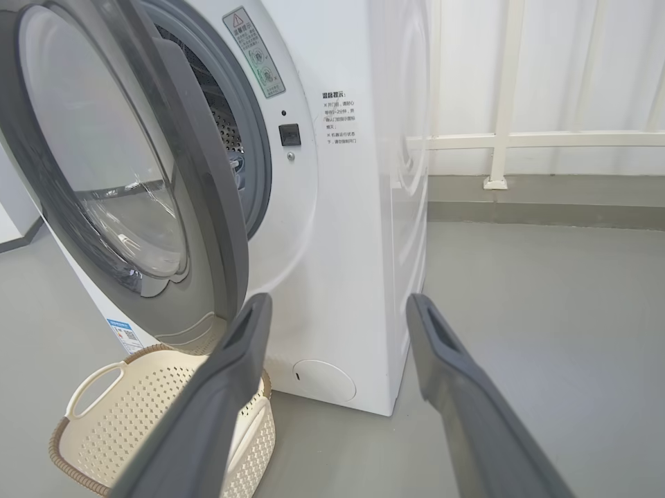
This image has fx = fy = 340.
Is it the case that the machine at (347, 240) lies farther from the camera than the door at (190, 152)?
yep
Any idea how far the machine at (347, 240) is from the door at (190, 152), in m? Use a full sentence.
distance from the machine at (347, 240) to the door at (190, 152) is roughly 0.199 meters
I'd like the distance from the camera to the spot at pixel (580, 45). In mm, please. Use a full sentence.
The spot at pixel (580, 45) has a depth from the camera of 851 millimeters.
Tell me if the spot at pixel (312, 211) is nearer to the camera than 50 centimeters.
yep
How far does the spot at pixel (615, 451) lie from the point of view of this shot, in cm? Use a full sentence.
From where the picture was taken, the spot at pixel (615, 451) is about 44.9 centimeters away.
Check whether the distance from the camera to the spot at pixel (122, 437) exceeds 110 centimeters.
nope
